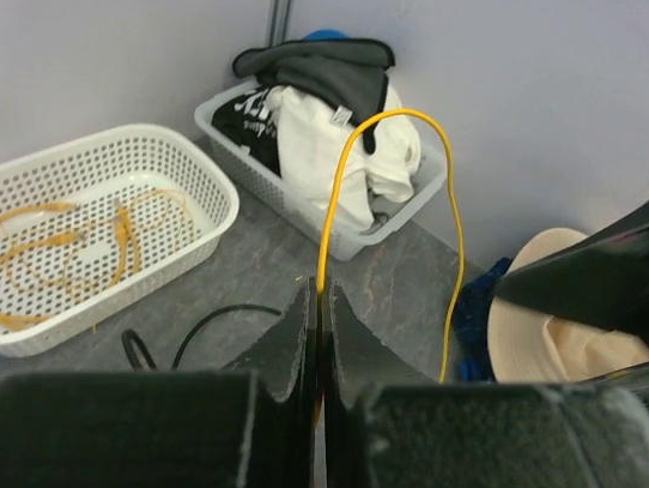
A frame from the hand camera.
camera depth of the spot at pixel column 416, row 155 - 74.6 cm.
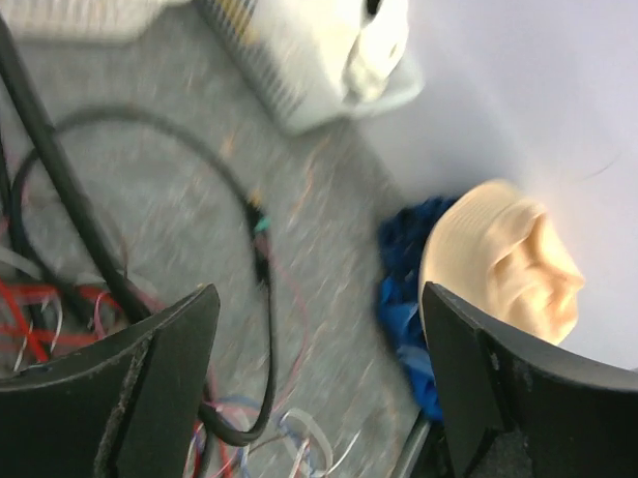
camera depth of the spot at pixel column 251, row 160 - 44.4 cm.
